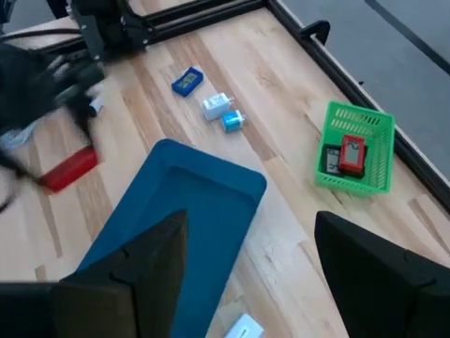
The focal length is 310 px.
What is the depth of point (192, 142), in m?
0.561
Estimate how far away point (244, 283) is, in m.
0.448
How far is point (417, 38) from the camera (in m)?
2.011
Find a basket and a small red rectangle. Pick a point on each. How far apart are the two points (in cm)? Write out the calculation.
Basket: pixel (352, 120), depth ≈ 54.7 cm
Small red rectangle: pixel (353, 142), depth ≈ 52.2 cm
Difference in the image plane ≈ 4.2 cm
Depth difference = 54.7 - 52.2 = 2.5 cm
Straight-line distance = √(difference in the image plane² + depth difference²) = √(4.2² + 2.5²) = 4.9 cm
